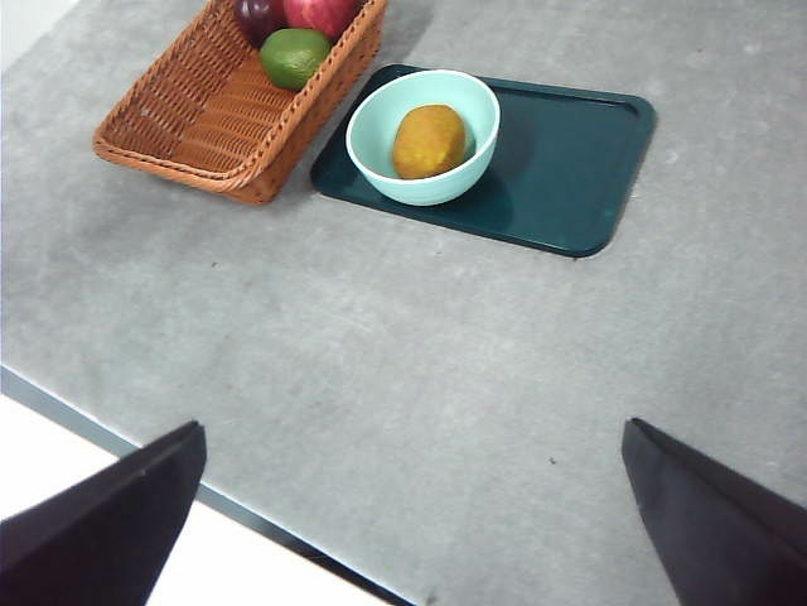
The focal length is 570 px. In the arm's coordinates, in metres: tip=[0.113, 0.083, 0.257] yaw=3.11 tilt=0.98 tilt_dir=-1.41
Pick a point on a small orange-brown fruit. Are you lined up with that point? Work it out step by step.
Small orange-brown fruit: at (429, 140)
Spot straight below the gripper: (531, 586)
Error right in the image ≈ -0.040 m
Error up in the image ≈ 0.304 m
Image right, in the arm's axes = (cos(yaw), sin(yaw)) = (cos(3.11), sin(3.11)) = (-1.000, 0.032)
Image up, in the arm's axes = (-sin(yaw), cos(yaw)) = (-0.032, -1.000)
Move = error right × image right + error up × image up = -0.040 × (-1.000, 0.032) + 0.304 × (-0.032, -1.000) = (0.030, -0.305) m
New position = tip + move = (0.113, 0.083) + (0.030, -0.305) = (0.143, -0.222) m
Length of the move = √(0.030² + (-0.305)²) = 0.306 m
Lined up (within 0.02 m)? 0.306 ≥ 0.02, so no
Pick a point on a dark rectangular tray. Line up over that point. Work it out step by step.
Dark rectangular tray: at (568, 152)
Spot straight below the gripper: (531, 586)
Error right in the image ≈ 0.064 m
Error up in the image ≈ 0.315 m
Image right, in the arm's axes = (cos(yaw), sin(yaw)) = (cos(3.11), sin(3.11)) = (-1.000, 0.032)
Image up, in the arm's axes = (-sin(yaw), cos(yaw)) = (-0.032, -1.000)
Move = error right × image right + error up × image up = 0.064 × (-1.000, 0.032) + 0.315 × (-0.032, -1.000) = (-0.074, -0.313) m
New position = tip + move = (0.113, 0.083) + (-0.074, -0.313) = (0.039, -0.230) m
Length of the move = √((-0.074)² + (-0.313)²) = 0.322 m
Lined up before the move (within 0.02 m)? 0.322 ≥ 0.02, so no
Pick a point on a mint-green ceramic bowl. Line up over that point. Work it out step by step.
Mint-green ceramic bowl: at (380, 152)
Spot straight below the gripper: (531, 586)
Error right in the image ≈ -0.086 m
Error up in the image ≈ 0.324 m
Image right, in the arm's axes = (cos(yaw), sin(yaw)) = (cos(3.11), sin(3.11)) = (-1.000, 0.032)
Image up, in the arm's axes = (-sin(yaw), cos(yaw)) = (-0.032, -1.000)
Move = error right × image right + error up × image up = -0.086 × (-1.000, 0.032) + 0.324 × (-0.032, -1.000) = (0.076, -0.327) m
New position = tip + move = (0.113, 0.083) + (0.076, -0.327) = (0.189, -0.244) m
Length of the move = √(0.076² + (-0.327)²) = 0.336 m
Lined up before the move (within 0.02 m)? 0.336 ≥ 0.02, so no
